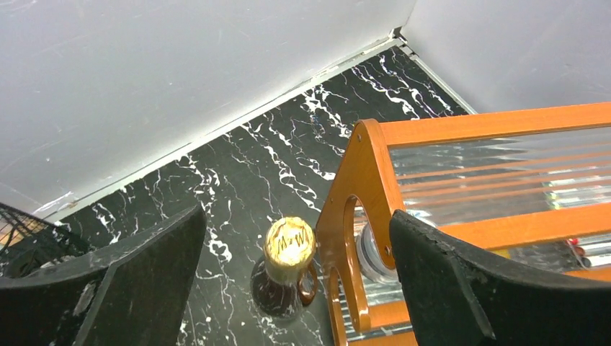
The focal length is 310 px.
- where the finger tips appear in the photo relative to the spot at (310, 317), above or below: Above.
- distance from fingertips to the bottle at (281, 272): 38 mm.
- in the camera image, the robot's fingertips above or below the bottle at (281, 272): Above.
